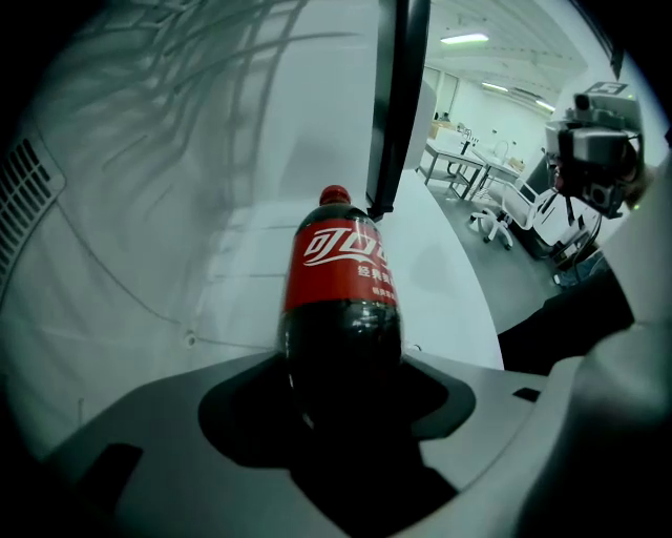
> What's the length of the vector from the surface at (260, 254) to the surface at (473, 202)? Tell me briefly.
Roughly 92.3in in a straight line.
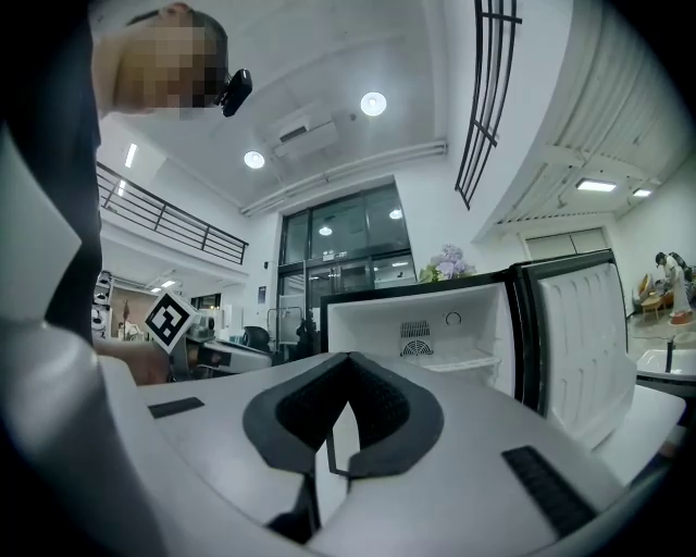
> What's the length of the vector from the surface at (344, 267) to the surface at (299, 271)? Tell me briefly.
Roughly 45.7in in a straight line.
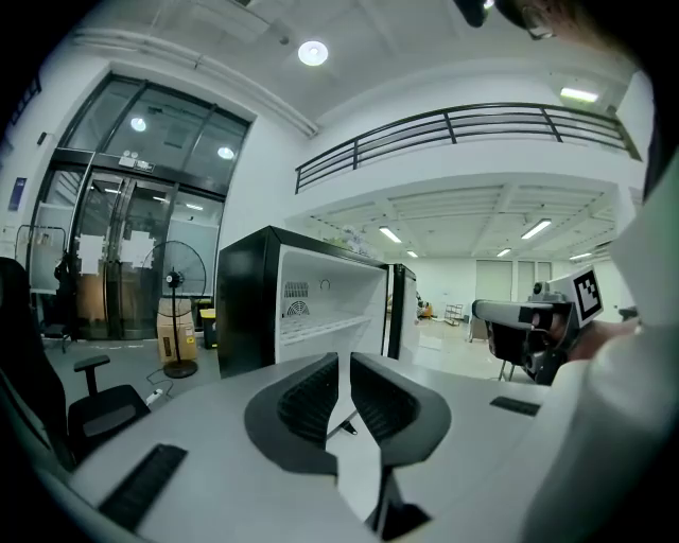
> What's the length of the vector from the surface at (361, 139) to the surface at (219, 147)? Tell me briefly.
Roughly 107.9in in a straight line.
